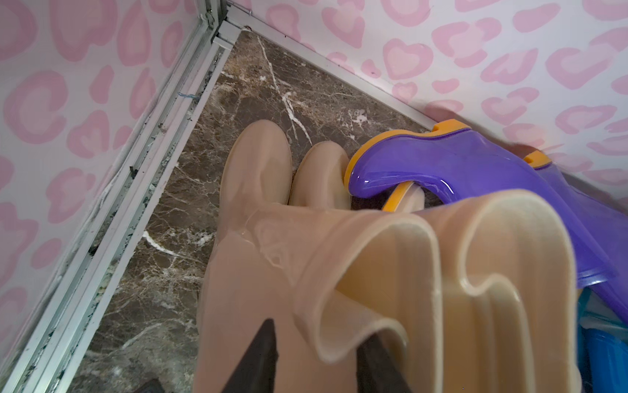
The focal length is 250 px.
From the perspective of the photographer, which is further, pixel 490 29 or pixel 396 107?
pixel 396 107

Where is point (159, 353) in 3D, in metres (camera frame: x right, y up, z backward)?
(-0.171, -0.163, -0.279)

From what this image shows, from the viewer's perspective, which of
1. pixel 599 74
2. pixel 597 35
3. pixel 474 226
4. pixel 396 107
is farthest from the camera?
pixel 396 107

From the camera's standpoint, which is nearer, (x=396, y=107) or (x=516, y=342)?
(x=516, y=342)

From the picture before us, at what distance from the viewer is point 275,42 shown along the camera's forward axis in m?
0.39

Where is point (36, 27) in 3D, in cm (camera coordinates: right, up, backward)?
(-20.0, 11.5, -17.6)

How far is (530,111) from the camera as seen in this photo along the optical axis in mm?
376

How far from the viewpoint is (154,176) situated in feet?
1.05

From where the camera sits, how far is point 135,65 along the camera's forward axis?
11.47 inches

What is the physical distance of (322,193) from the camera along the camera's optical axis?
295 millimetres

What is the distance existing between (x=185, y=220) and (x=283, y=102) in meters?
0.20

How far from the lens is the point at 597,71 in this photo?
0.29 meters

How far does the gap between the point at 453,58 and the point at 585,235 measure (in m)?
0.27

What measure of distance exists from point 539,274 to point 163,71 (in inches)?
17.36

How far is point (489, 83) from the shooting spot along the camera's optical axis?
0.36 m

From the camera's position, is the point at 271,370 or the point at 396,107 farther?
the point at 396,107

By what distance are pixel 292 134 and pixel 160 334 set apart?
11.04 inches

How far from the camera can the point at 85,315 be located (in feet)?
0.89

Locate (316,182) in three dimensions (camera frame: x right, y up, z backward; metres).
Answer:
(0.003, 0.017, -0.301)

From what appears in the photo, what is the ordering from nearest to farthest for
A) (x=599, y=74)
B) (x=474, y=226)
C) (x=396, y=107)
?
(x=474, y=226) → (x=599, y=74) → (x=396, y=107)

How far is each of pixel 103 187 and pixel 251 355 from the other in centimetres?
35.7

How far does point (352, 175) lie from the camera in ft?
0.99

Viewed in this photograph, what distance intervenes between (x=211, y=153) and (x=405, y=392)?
0.32 m
